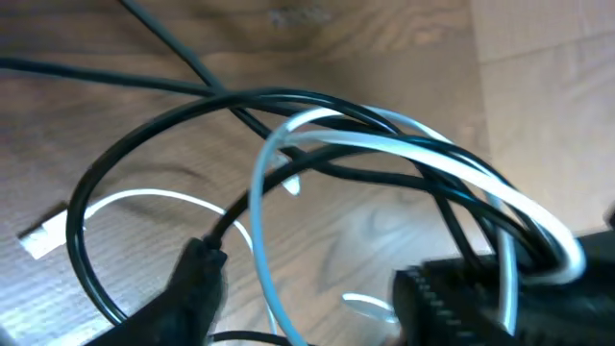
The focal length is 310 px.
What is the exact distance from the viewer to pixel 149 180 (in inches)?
8.15

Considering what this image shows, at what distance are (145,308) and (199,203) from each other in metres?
0.171

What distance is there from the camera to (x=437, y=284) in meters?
0.079

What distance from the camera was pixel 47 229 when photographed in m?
0.169

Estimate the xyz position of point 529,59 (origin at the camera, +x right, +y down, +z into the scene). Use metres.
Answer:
(0.431, -0.223, 0.604)

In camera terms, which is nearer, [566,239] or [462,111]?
[566,239]

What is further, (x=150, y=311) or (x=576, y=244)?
(x=576, y=244)

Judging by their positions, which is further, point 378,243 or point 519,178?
point 519,178

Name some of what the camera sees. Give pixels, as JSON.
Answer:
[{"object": "white cable", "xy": [256, 203]}]

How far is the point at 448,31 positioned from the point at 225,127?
49.4 cm

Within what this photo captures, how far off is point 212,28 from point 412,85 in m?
0.317

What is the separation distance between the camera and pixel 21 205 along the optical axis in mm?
163

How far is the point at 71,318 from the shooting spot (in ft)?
0.581

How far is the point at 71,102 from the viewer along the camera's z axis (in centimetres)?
17.8

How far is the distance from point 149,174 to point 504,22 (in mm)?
705

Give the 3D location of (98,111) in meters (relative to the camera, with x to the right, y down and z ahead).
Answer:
(-0.128, -0.037, 0.187)

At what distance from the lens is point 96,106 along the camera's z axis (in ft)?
0.611

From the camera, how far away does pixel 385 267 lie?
40.7 centimetres
